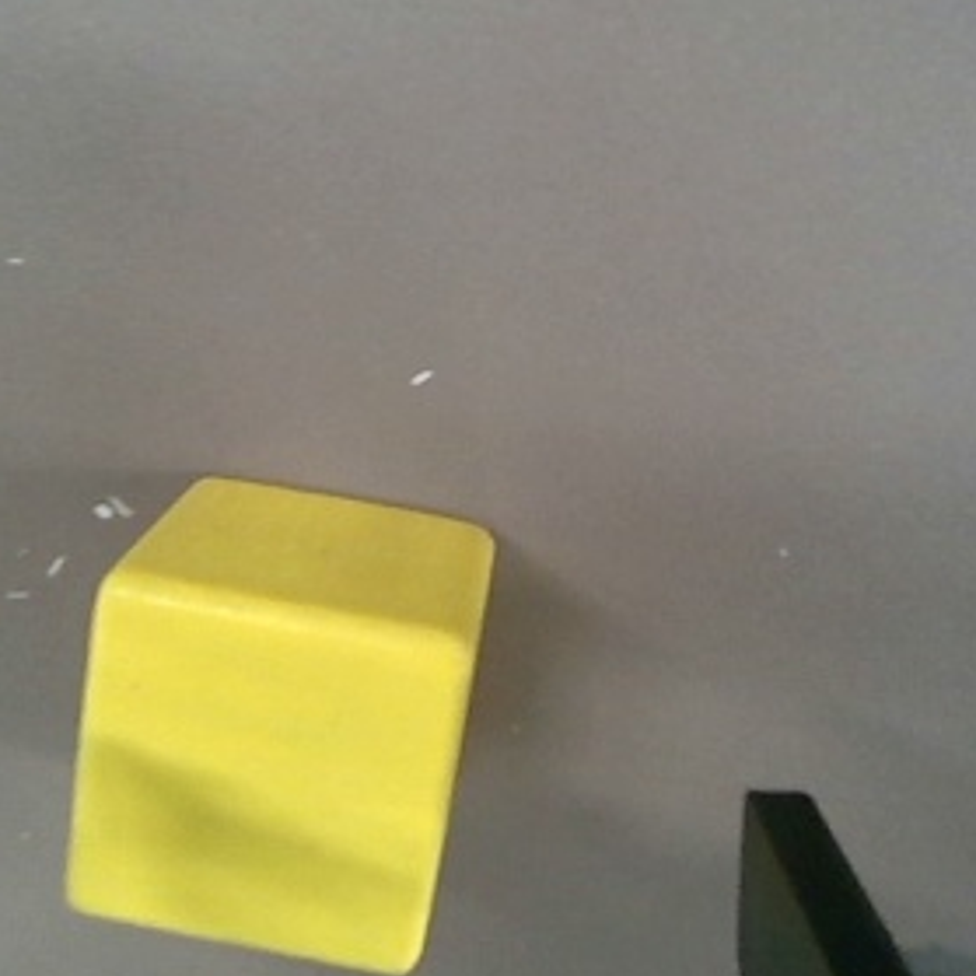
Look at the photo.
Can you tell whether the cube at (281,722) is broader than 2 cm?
yes
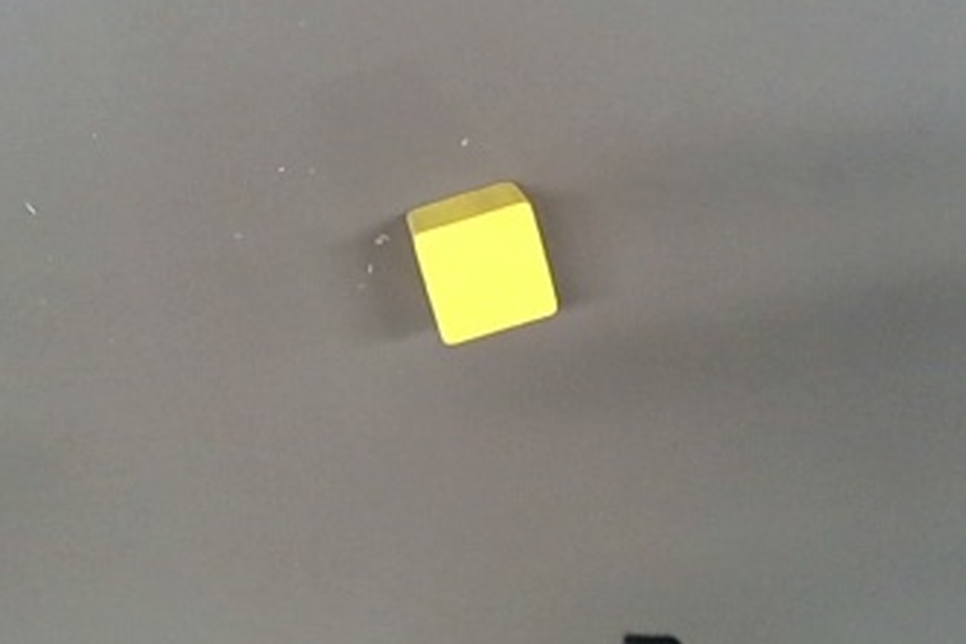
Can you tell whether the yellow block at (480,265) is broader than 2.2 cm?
yes
